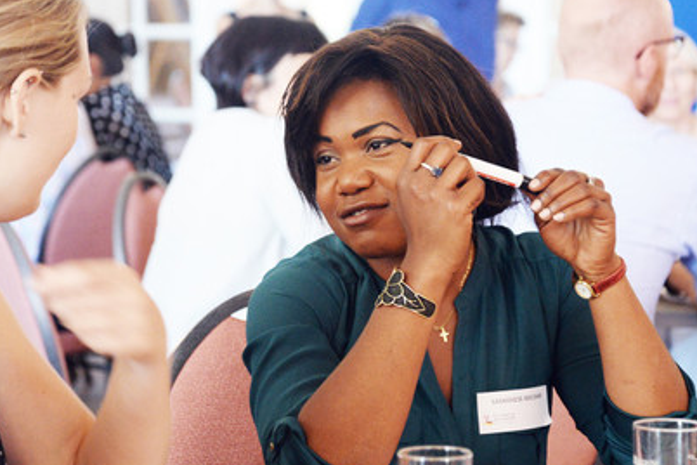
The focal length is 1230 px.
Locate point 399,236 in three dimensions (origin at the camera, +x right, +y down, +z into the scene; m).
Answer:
(0.07, 0.01, 1.56)

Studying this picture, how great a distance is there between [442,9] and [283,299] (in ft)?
16.1

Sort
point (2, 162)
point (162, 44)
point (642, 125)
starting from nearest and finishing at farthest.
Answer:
point (2, 162), point (642, 125), point (162, 44)

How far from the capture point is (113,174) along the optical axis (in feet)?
12.9

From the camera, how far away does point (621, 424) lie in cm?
150

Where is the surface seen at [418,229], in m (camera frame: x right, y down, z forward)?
(0.08, 0.00, 1.44)

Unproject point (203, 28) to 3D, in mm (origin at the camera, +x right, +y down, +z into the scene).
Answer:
(-881, -1241, 7485)

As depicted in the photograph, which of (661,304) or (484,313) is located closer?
(484,313)

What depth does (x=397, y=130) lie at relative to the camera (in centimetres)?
158

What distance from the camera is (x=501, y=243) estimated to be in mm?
1690

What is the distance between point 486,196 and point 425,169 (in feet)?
1.09

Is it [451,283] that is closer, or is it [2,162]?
[2,162]

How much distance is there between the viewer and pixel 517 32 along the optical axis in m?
6.72

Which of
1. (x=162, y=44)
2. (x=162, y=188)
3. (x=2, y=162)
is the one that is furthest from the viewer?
(x=162, y=44)

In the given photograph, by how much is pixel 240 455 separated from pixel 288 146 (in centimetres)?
42

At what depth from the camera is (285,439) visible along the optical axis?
1371 mm

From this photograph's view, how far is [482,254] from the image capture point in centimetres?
165

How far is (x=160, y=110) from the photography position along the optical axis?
24.9 feet

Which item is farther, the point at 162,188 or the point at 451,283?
the point at 162,188

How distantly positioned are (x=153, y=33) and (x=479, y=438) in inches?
252

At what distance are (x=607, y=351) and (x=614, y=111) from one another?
1288 millimetres

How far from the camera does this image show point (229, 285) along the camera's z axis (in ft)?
9.64

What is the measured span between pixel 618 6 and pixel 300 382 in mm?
1670
